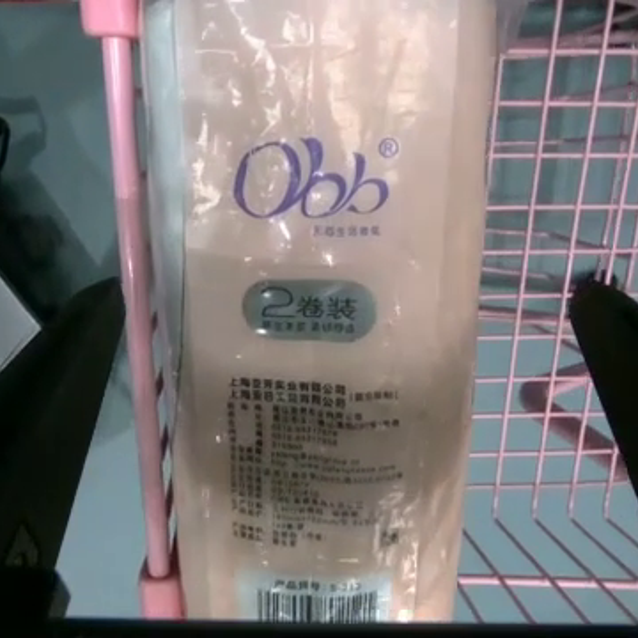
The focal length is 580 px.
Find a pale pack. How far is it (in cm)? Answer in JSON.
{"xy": [321, 264], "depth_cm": 12.2}
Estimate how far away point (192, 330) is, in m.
0.132
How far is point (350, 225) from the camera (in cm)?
11.9
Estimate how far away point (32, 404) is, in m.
0.089
